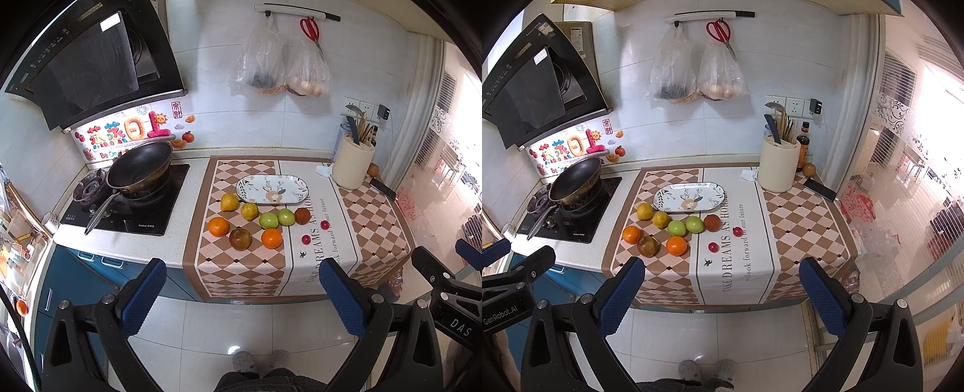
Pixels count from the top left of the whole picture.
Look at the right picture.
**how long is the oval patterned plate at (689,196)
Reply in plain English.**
It comes to about 28.3 centimetres.

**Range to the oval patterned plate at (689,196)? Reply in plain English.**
It's about 73.4 centimetres away.

